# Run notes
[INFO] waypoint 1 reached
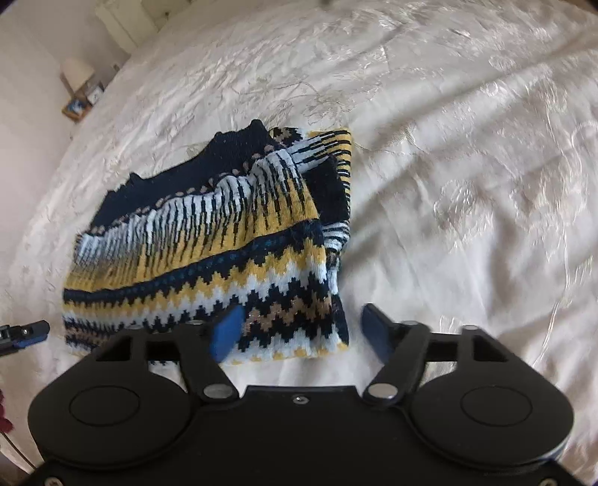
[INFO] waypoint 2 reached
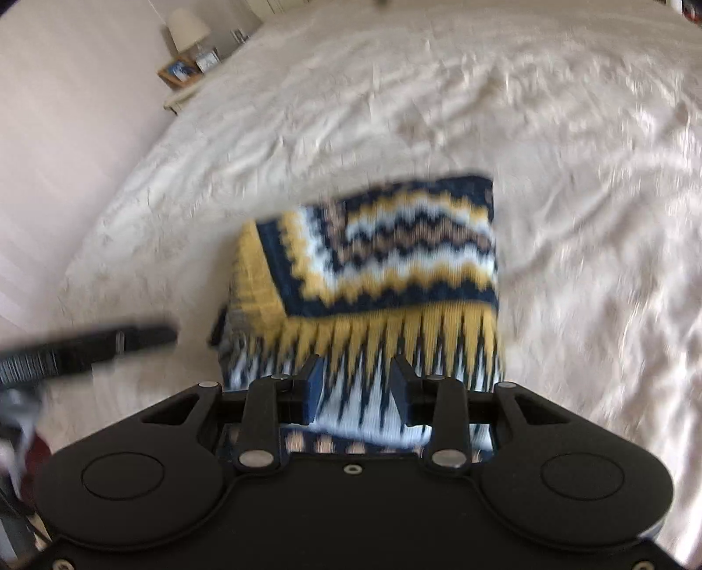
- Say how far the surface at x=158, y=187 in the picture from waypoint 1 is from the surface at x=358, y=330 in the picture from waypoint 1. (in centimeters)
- 31.0 cm
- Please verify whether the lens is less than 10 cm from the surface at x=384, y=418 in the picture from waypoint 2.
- no
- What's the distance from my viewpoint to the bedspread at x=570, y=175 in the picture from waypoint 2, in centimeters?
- 25.3 cm
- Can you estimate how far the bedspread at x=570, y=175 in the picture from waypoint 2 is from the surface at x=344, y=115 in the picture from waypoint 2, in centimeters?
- 31.4 cm
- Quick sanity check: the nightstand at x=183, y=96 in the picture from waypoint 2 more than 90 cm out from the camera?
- yes
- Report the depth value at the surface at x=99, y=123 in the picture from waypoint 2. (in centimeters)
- 97.2 cm
